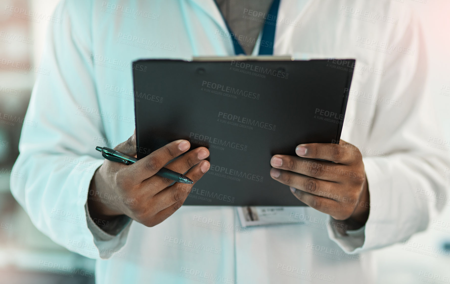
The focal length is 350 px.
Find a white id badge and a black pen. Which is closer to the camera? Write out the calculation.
White id badge: pixel (267, 215), depth ≈ 50.8 cm
Black pen: pixel (132, 160), depth ≈ 38.8 cm
Compare the depths: 38.8 < 50.8
Closer: black pen
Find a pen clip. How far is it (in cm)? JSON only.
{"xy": [114, 158], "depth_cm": 39.3}
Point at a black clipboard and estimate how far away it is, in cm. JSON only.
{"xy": [241, 117], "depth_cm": 37.4}
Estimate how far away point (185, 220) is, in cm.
51.0
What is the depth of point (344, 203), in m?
0.420
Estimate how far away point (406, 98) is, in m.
0.537
